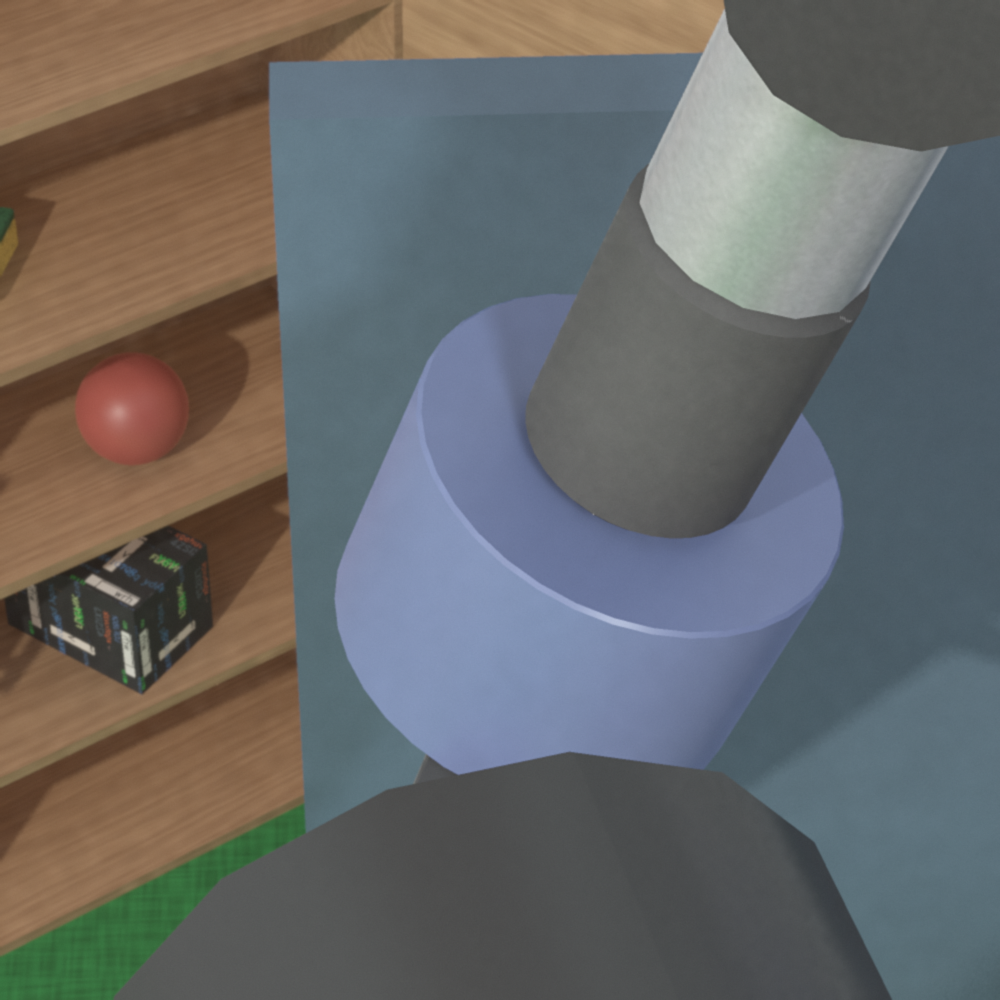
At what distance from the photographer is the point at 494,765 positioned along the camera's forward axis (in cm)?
50.3

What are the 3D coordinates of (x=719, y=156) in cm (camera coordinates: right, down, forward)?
(3.4, -5.3, 43.3)

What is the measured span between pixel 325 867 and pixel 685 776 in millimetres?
37

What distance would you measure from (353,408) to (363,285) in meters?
0.03

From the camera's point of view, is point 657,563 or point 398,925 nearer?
point 398,925

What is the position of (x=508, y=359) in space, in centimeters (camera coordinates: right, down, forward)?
(0.2, -2.5, 50.6)

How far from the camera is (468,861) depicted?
0.838 ft

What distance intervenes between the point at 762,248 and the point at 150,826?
150.1 centimetres

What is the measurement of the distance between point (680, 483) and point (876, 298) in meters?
0.13

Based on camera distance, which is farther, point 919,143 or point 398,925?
point 919,143

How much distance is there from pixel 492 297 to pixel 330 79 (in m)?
0.06

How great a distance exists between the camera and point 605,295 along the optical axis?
0.46m

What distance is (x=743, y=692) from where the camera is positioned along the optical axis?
19.84 inches

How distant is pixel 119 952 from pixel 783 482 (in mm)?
1381

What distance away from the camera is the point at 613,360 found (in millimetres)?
464

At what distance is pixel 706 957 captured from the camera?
251mm

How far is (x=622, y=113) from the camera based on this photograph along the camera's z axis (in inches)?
21.77

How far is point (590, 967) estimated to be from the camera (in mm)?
247

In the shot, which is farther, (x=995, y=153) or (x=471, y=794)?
(x=995, y=153)

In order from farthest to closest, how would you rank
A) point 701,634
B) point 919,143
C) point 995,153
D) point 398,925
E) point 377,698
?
1. point 995,153
2. point 377,698
3. point 701,634
4. point 919,143
5. point 398,925

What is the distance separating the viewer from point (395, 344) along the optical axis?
59.0cm

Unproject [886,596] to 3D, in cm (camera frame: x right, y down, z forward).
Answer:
(9.0, 2.3, 65.0)

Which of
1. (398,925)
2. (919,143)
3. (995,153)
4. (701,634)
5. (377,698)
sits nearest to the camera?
(398,925)
